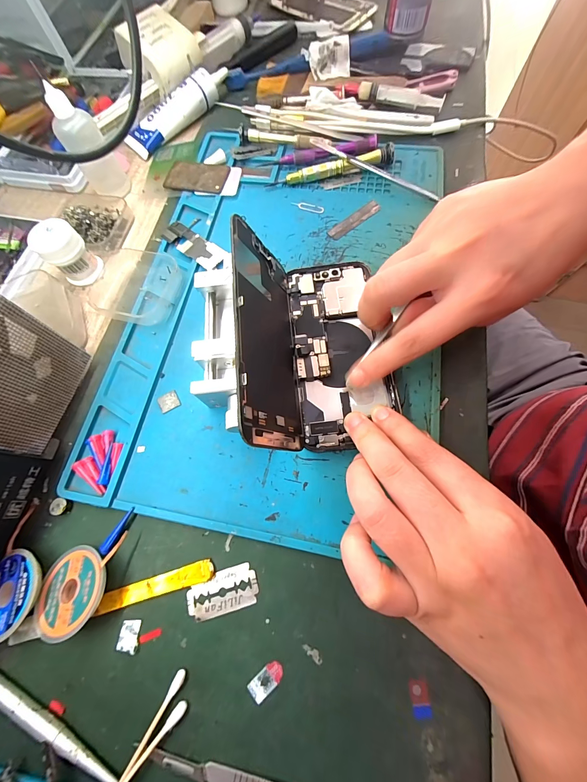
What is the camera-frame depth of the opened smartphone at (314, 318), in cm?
19.0
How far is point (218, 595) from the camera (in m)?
0.173
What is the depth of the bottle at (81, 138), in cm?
26.1
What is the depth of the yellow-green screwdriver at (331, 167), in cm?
27.7
